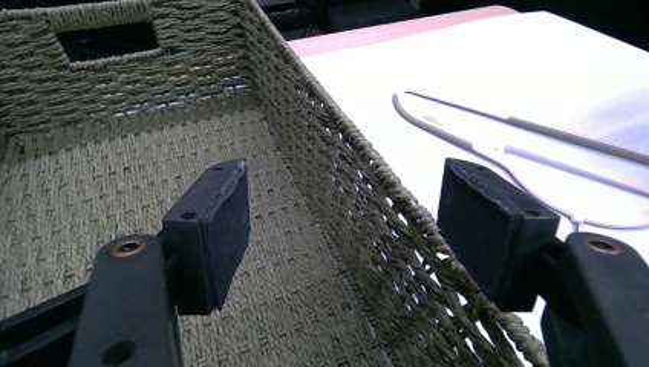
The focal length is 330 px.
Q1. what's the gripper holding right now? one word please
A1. nothing

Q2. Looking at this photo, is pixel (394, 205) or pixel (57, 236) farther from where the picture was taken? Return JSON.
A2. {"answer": "pixel (57, 236)"}

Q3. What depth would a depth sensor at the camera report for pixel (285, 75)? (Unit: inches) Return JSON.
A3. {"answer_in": 10.0}

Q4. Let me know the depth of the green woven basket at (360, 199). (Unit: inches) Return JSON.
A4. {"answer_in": 7.4}

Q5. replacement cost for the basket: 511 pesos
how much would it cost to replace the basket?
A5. 511 pesos

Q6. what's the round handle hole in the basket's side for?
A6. the handle hole in the basket isn't round, it's roughly rectangular.

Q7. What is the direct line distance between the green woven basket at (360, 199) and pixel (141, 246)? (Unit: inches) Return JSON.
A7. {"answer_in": 5.1}

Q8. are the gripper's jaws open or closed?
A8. they're open

